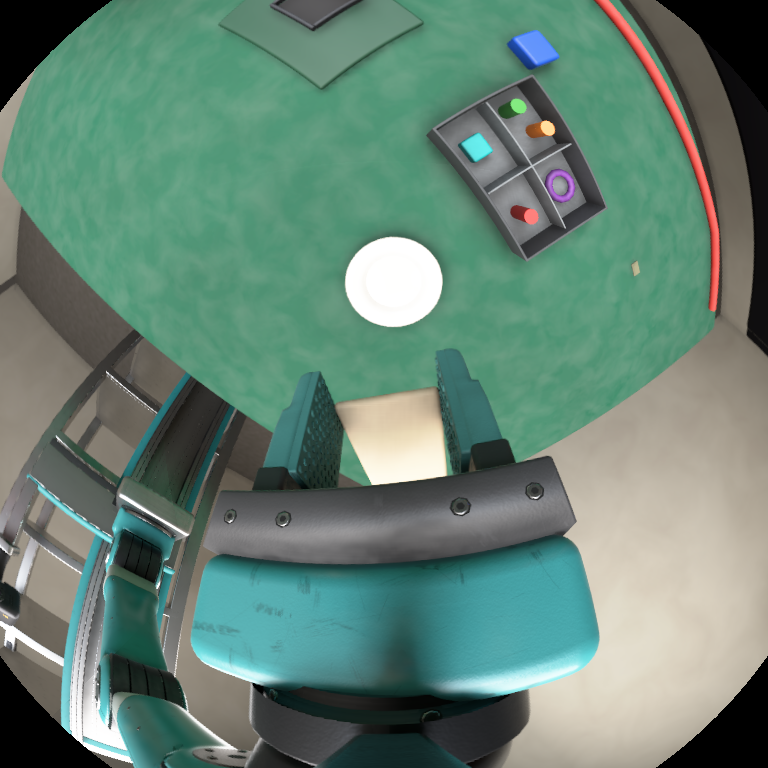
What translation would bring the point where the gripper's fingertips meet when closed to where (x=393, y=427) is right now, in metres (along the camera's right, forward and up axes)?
(0.004, 0.009, -0.018)

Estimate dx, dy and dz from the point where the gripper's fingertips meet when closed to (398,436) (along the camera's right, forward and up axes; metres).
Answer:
(0.007, 0.013, -0.023)

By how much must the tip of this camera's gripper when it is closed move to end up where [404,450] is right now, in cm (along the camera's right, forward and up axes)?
(1.1, 2.1, -3.3)

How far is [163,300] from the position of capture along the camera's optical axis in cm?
34.0

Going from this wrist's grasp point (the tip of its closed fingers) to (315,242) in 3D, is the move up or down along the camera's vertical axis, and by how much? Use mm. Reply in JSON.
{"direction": "up", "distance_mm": 176}

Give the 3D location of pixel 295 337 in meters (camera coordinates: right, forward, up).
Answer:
(-0.129, 0.396, 0.068)

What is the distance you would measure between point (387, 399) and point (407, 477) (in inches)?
2.71

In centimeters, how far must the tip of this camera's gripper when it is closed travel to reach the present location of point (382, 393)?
33.6

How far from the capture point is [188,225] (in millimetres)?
274

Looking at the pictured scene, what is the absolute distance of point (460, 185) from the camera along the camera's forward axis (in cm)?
26.2

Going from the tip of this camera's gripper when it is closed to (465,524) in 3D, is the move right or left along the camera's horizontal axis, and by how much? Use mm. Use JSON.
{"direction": "right", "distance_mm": 17}

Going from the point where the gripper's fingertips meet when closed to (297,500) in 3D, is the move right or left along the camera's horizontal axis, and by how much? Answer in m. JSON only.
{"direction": "left", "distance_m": 0.023}

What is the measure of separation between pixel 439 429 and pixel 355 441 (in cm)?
4.4

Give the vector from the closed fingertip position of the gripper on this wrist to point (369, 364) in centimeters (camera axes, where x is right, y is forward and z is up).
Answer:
(-2.2, 29.7, 3.3)

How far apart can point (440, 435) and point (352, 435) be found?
4.6 cm

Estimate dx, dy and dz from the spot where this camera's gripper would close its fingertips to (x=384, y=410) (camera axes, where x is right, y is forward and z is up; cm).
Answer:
(0.0, 0.1, -0.8)

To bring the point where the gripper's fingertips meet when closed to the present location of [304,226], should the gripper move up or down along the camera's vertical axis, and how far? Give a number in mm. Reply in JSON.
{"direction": "up", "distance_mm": 192}

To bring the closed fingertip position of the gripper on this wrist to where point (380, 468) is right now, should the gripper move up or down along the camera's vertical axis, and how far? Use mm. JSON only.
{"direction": "down", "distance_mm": 47}

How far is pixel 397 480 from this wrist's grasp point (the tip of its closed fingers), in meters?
0.072

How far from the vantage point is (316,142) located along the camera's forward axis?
228mm
